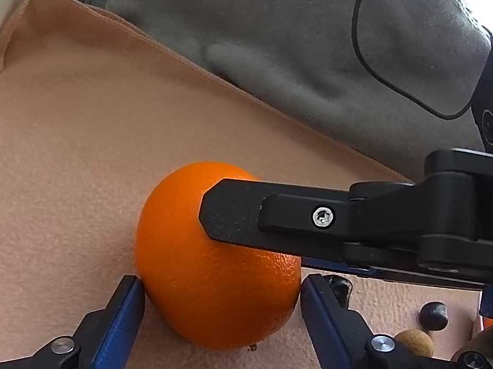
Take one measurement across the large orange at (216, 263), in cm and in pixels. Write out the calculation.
Actual size ≈ 6.8 cm
Endpoints: (168, 176), (259, 341)
Size in pixels = √((259 − 168)² + (341 − 176)²) = 188 px
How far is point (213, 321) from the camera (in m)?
0.10
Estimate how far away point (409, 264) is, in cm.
6.0
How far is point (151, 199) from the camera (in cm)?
11.7
